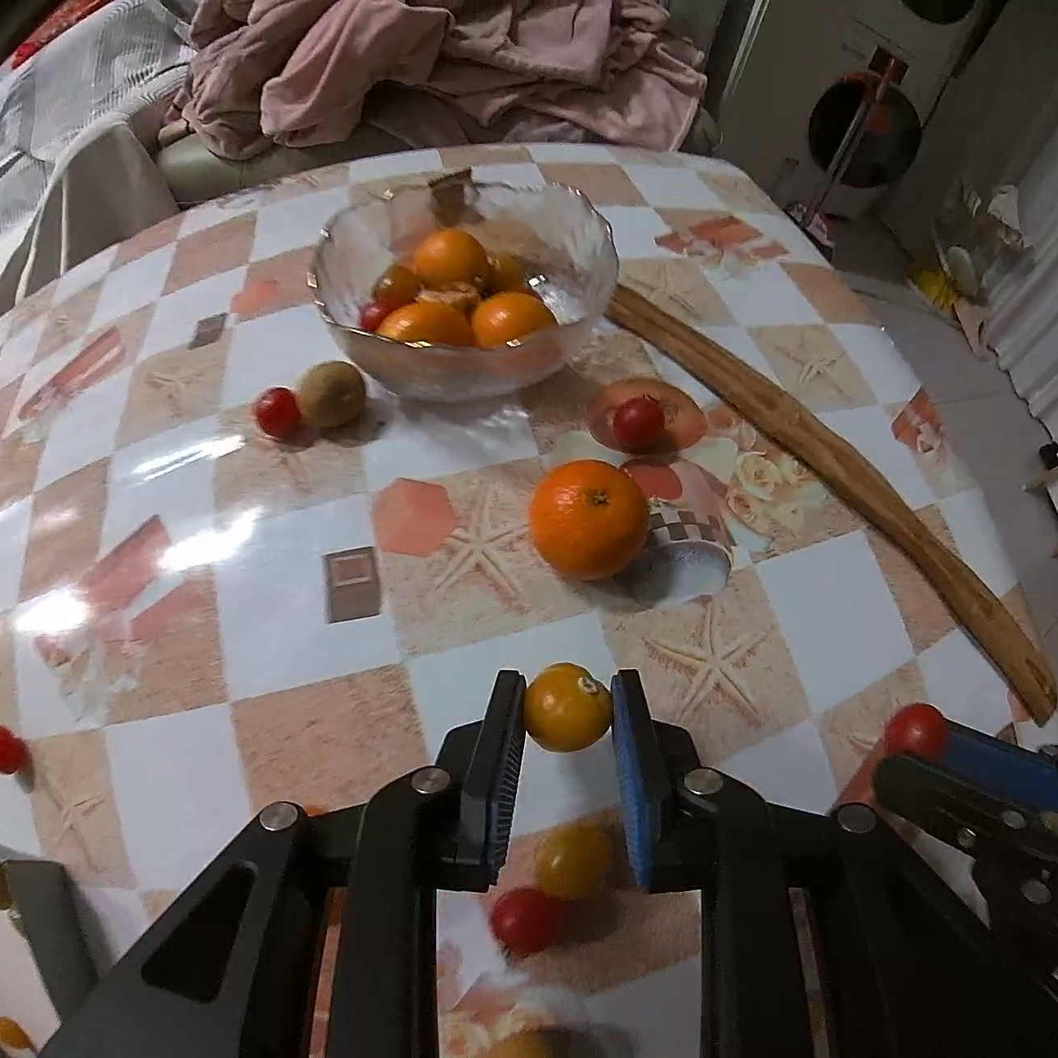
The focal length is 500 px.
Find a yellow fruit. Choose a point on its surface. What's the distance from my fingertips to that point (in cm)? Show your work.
Where the fingertips would meet: pixel (568, 686), depth ~ 13.1 cm
Yellow fruit: pixel (566, 706), depth ~ 11.2 cm
Forward = object depth - fingertip depth = 11.2 - 13.1 = -1.9 cm
Right of the fingertips ~ 0.0 cm
Down from the fingertips ~ 0.0 cm
Straight-line distance = sqrt(forward**2 + right**2 + down**2) = sqrt((-1.9)**2 + 0.0**2 + 0.0**2) = 1.9 cm
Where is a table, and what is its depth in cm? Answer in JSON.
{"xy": [158, 505], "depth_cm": 15.6}
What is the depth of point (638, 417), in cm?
18.4
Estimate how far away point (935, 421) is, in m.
0.240
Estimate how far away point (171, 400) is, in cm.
17.5
